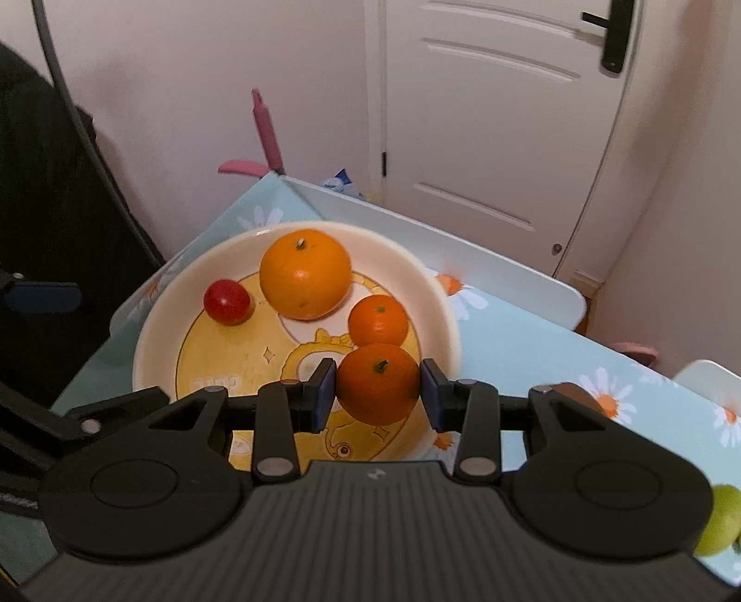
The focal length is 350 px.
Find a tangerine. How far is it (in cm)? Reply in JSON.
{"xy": [376, 318], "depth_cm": 19.7}
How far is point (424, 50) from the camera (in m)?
0.890
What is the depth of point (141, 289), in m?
0.206
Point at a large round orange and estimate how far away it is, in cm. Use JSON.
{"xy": [304, 268], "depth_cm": 20.2}
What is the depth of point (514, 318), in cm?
23.3
